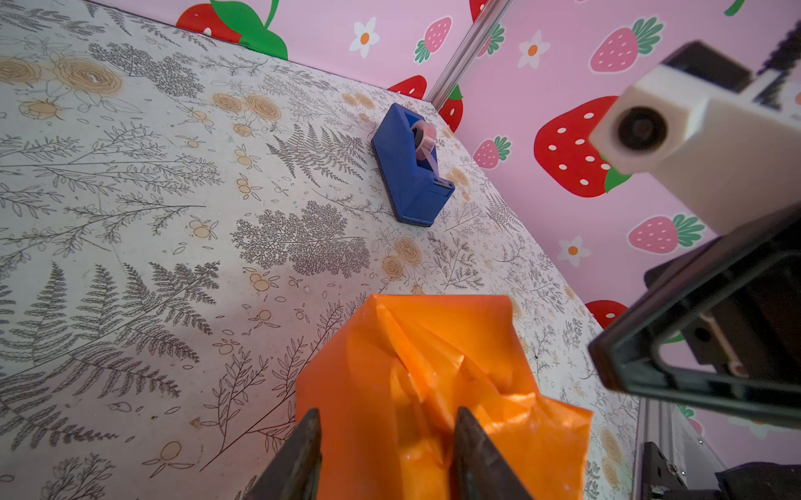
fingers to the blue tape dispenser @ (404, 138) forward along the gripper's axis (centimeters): 33.5
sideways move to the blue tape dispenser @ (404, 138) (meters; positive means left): -0.026
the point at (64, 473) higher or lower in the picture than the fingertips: lower
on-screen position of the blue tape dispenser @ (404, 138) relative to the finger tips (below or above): above
